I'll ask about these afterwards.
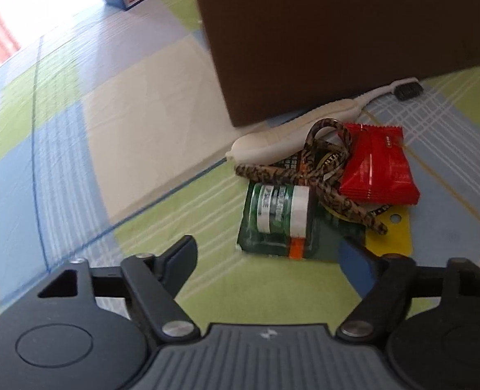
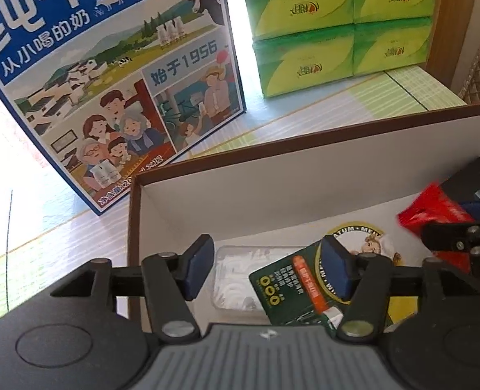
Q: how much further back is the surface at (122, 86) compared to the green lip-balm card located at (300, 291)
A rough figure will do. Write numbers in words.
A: Four centimetres
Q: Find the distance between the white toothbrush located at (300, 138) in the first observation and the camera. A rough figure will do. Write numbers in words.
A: Twenty-one centimetres
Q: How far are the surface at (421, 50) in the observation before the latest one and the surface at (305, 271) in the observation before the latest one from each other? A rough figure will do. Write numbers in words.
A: Twenty centimetres
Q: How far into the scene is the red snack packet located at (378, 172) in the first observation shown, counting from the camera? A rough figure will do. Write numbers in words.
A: Seventeen centimetres
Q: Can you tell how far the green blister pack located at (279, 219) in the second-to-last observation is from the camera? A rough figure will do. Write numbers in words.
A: Seventeen centimetres
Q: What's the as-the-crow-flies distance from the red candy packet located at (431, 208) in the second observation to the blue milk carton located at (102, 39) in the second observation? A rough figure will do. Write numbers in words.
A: Thirty-one centimetres
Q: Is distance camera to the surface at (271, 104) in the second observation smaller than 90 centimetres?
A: Yes
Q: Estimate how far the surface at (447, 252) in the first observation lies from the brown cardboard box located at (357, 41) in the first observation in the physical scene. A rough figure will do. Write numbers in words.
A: Sixteen centimetres
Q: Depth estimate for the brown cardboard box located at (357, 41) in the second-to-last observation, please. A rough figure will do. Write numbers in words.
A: Eighteen centimetres
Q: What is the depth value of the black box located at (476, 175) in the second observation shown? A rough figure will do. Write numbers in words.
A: Twenty-two centimetres
